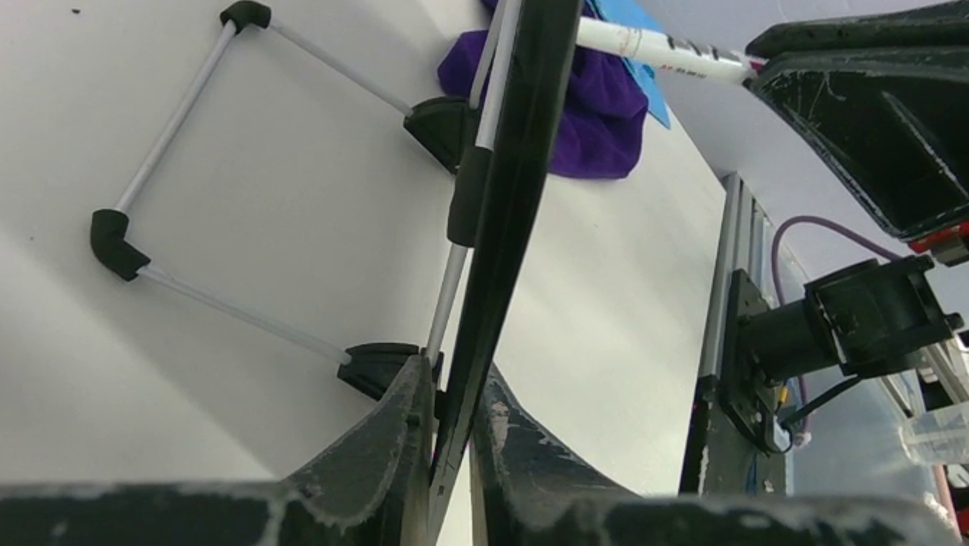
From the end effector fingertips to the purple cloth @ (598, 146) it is 38 centimeters.
